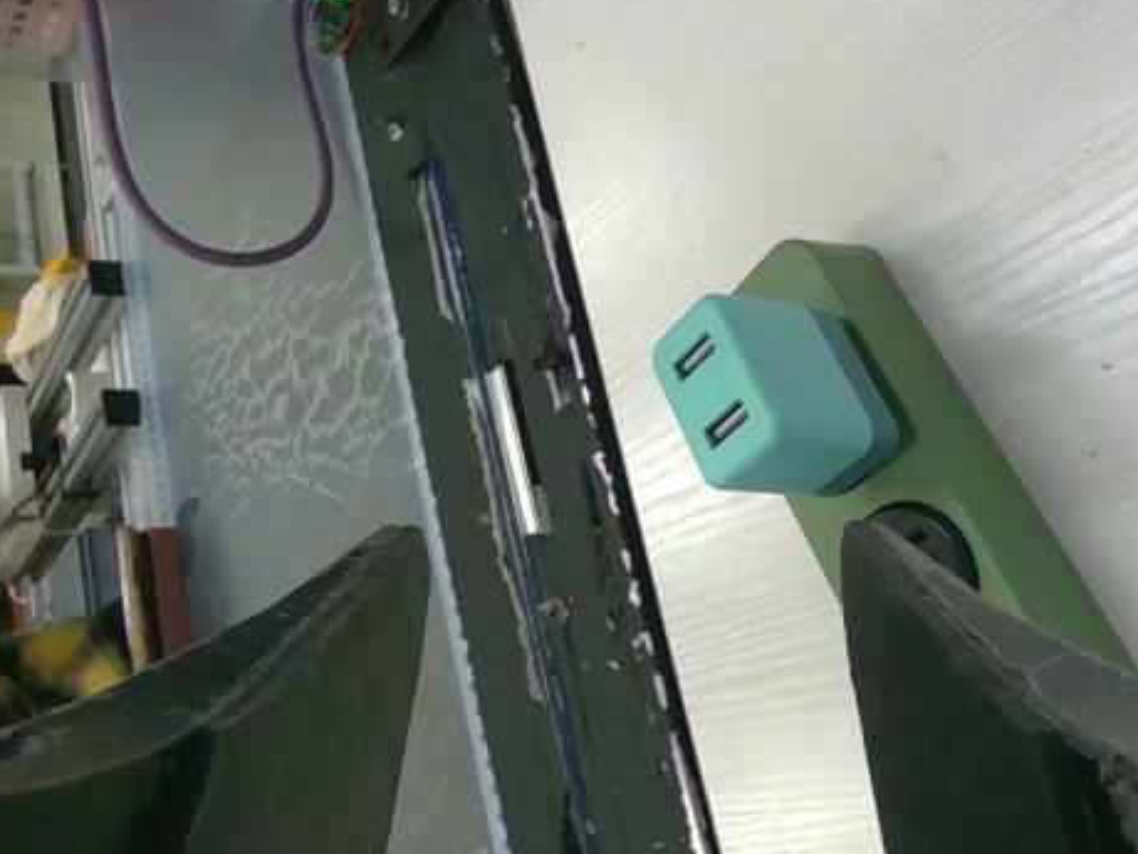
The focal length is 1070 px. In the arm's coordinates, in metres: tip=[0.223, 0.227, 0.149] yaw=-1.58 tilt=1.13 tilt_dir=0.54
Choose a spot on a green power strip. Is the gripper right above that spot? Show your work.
Green power strip: pixel (948, 493)
Where the gripper would land: (1099, 492)
Gap right in the picture ≈ -0.022 m
Gap up in the picture ≈ 0.000 m
Picture right, in the arm's axes = (cos(yaw), sin(yaw)) = (cos(-1.58), sin(-1.58)) = (-0.009, -1.000)
Picture up, in the arm's axes = (-sin(yaw), cos(yaw)) = (1.000, -0.009)
Move = gap right × picture right + gap up × picture up = -0.022 × (-0.009, -1.000) + 0.000 × (1.000, -0.009) = (0.000, 0.022) m
New position = tip + move = (0.223, 0.227) + (0.000, 0.022) = (0.223, 0.249) m
Length of the move = √(0.000² + 0.022²) = 0.022 m
Lined up (within 0.02 m)? 0.022 ≥ 0.02, so no
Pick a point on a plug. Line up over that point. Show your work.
Plug: pixel (787, 419)
Where the gripper would land: (1099, 492)
Gap right in the picture ≈ -0.032 m
Gap up in the picture ≈ 0.017 m
Picture right, in the arm's axes = (cos(yaw), sin(yaw)) = (cos(-1.58), sin(-1.58)) = (-0.009, -1.000)
Picture up, in the arm's axes = (-sin(yaw), cos(yaw)) = (1.000, -0.009)
Move = gap right × picture right + gap up × picture up = -0.032 × (-0.009, -1.000) + 0.017 × (1.000, -0.009) = (0.017, 0.032) m
New position = tip + move = (0.223, 0.227) + (0.017, 0.032) = (0.240, 0.259) m
Length of the move = √(0.017² + 0.032²) = 0.036 m
Already lined up (within 0.02 m)? 0.036 ≥ 0.02, so no
